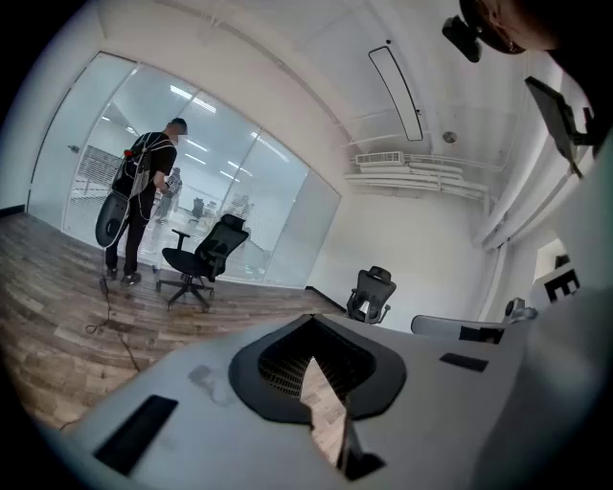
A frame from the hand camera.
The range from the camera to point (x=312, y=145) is 91.1 in.
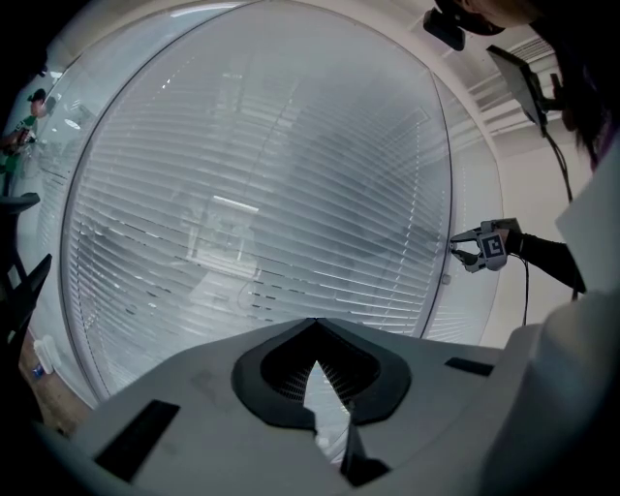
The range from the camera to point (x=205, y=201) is 7.9 in.
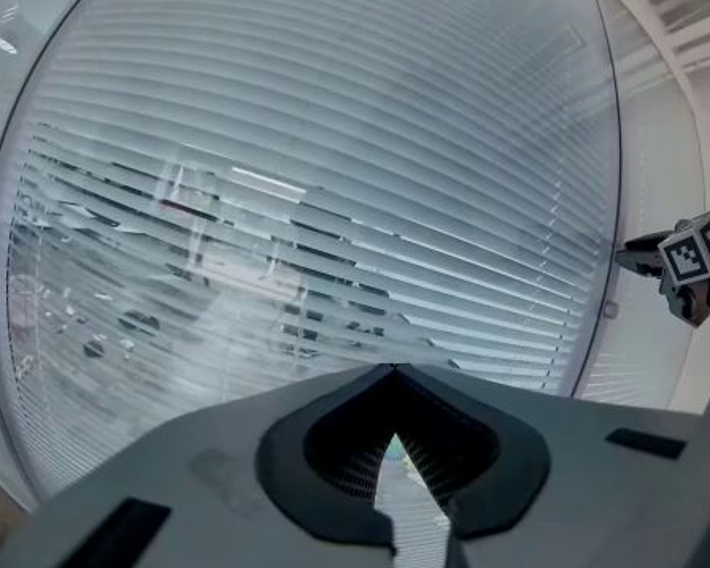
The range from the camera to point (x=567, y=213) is 11.3 in.
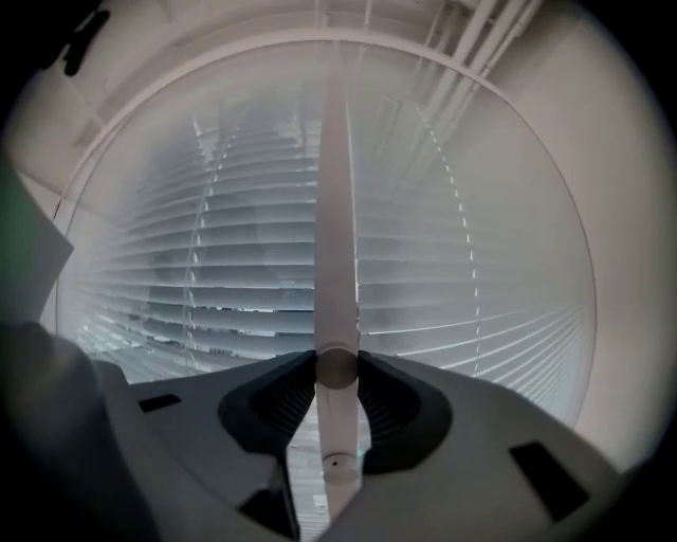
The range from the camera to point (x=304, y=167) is 6.9 in.
